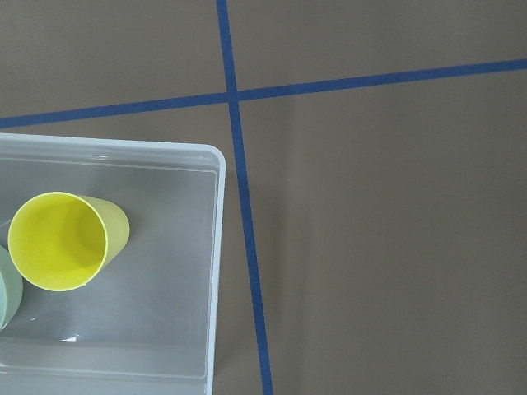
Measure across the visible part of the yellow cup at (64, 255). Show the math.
Actual size ≈ 8.1 cm
Opposite edges: (58, 291), (75, 195)
Apparent size = sqrt((75 - 58)^2 + (291 - 195)^2) = 97 px
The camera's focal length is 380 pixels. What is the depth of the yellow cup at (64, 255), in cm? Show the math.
Distance = focal length * actual size / apparent size = 380 * 8.1 / 97 = 31.7 cm
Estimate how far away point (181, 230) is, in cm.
37.5
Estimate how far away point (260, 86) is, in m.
0.371
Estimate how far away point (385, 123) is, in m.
0.375
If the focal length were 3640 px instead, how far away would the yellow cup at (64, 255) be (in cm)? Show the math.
Distance = focal length * actual size / apparent size = 3640 * 8.1 / 97 = 304.0 cm
